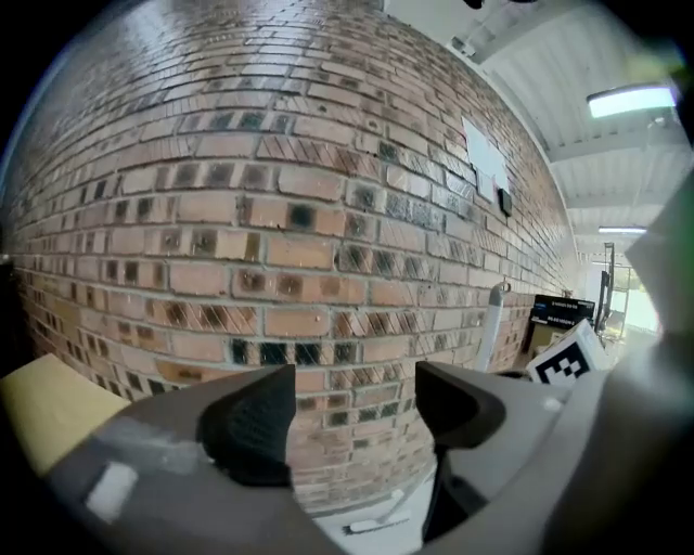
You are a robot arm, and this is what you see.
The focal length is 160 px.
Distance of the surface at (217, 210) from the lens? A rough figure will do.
I'd estimate 0.21 m.
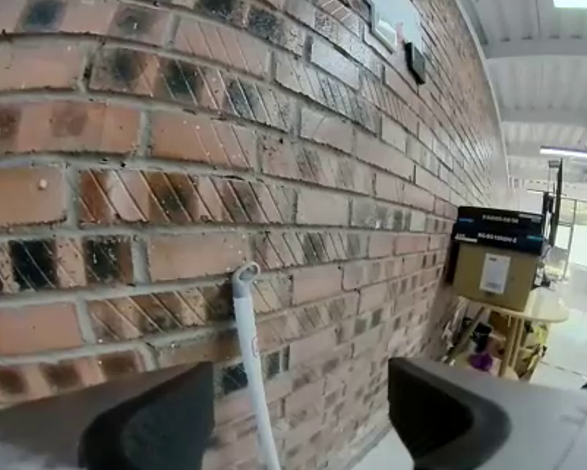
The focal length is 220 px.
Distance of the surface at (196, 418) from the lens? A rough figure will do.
I'd estimate 0.06 m.
